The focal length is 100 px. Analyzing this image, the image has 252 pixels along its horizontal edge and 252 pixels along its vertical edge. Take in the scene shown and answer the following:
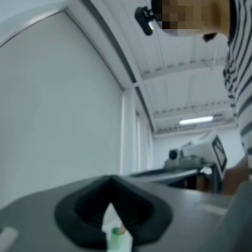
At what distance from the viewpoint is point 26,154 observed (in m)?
0.303

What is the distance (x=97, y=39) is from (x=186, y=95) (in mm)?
2532

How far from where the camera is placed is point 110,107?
50.23 inches

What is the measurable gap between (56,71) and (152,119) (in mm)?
3070

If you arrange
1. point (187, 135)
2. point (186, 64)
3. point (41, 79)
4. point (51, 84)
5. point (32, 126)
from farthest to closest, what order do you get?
point (187, 135), point (186, 64), point (51, 84), point (41, 79), point (32, 126)

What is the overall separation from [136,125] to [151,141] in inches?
60.66

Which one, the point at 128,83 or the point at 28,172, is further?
the point at 128,83

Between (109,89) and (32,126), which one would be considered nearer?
(32,126)

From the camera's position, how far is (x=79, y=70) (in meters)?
0.762

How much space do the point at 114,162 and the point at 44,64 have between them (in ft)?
3.867

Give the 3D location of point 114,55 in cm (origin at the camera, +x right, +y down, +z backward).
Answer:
(-13.5, -104.8, -125.5)

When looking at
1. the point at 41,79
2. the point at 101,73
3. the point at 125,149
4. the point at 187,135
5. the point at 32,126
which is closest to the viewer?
the point at 32,126

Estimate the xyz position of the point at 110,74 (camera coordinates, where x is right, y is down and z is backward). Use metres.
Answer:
(-0.226, -0.835, -1.460)

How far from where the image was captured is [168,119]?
10.895ft

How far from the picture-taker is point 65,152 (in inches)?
21.02

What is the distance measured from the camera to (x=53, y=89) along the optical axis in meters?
0.495

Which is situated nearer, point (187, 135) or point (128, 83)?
point (128, 83)

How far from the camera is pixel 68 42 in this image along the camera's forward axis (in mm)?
631

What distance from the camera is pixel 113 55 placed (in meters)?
1.252

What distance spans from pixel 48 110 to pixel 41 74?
240 millimetres

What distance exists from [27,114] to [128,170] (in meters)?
1.248

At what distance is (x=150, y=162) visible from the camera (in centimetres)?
324.9

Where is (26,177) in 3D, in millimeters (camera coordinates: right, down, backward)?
(-451, 248, -276)
